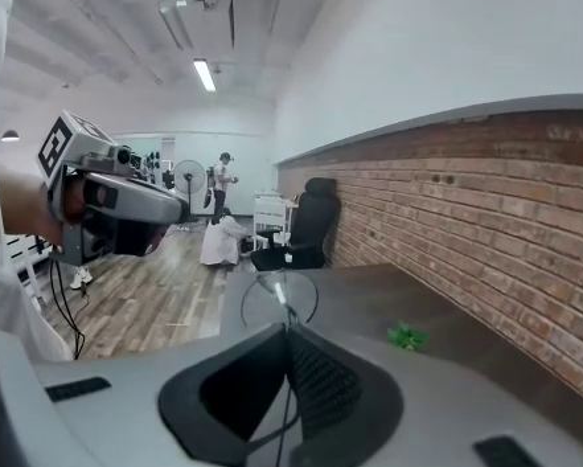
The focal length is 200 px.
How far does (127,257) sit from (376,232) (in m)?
3.13

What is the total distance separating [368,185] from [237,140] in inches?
152.32

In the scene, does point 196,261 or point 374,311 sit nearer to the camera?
point 374,311

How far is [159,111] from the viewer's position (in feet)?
11.75

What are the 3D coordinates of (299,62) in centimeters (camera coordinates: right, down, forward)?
(12.2, -241.1, 229.5)

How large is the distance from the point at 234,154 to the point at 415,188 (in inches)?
166.12

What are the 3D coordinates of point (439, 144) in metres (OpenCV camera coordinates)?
(0.619, -0.364, 0.681)

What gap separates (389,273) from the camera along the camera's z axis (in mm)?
872

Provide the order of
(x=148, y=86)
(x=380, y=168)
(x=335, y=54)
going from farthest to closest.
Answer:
(x=148, y=86)
(x=335, y=54)
(x=380, y=168)

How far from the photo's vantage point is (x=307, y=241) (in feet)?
5.86

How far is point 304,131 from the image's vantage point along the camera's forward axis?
6.844ft

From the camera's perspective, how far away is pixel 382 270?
899mm

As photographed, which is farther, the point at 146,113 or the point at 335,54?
the point at 146,113

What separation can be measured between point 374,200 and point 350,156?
18.18 inches

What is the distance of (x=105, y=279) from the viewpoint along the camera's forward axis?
174.3cm

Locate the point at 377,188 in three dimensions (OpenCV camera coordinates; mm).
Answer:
(518, -268, 1133)

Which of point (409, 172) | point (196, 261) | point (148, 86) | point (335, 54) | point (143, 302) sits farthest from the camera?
point (148, 86)

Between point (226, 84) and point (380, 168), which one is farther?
point (226, 84)

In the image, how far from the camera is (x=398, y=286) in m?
0.75

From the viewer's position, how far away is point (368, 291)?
27.91 inches

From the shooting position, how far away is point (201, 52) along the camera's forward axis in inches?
88.17

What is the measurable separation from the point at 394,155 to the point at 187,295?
205.9cm

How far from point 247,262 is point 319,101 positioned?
6.782 ft
